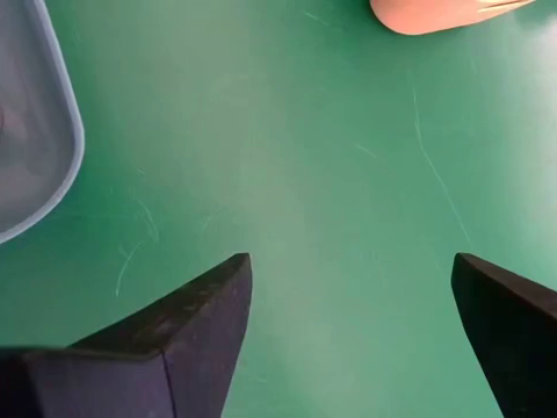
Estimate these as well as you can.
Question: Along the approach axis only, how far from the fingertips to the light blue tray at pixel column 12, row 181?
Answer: 3.2 in.

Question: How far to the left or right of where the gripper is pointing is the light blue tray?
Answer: 6.5 in to the left.

